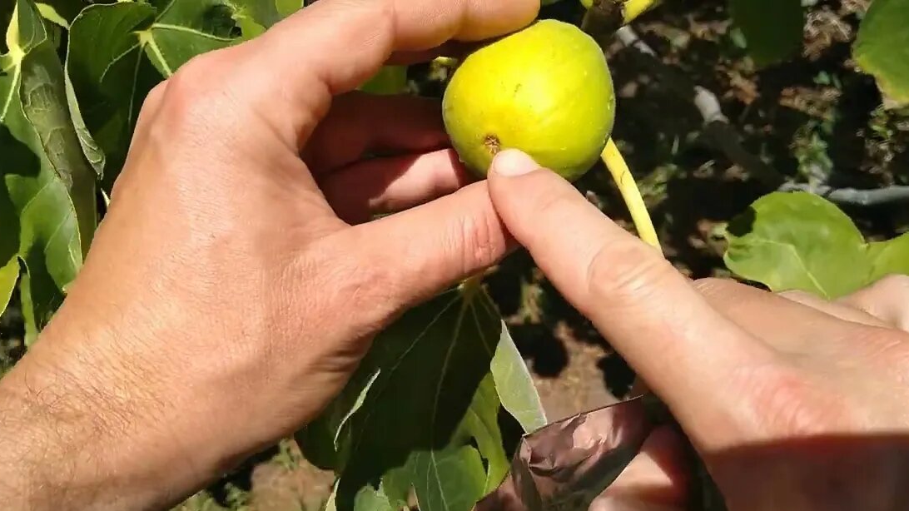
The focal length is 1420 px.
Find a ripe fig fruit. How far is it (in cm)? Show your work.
Position in the image: (533, 101)
Endpoints: (444, 116), (612, 86)
Apparent size = √((612 − 444)² + (116 − 86)²) = 171 px
True size ≈ 4.5 cm
Depth = focal length × true size ÷ apparent size = 1420 × 4.5 ÷ 171 = 37.4 cm
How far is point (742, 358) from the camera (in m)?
0.317
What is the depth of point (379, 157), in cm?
47.0
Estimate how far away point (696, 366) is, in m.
0.320
